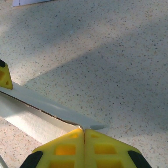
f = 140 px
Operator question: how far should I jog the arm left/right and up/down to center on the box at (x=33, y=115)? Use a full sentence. To aim the arm at the box at (x=33, y=115), jog it 0.042 meters left and 0.001 meters up.
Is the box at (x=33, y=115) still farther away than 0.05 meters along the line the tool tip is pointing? nope
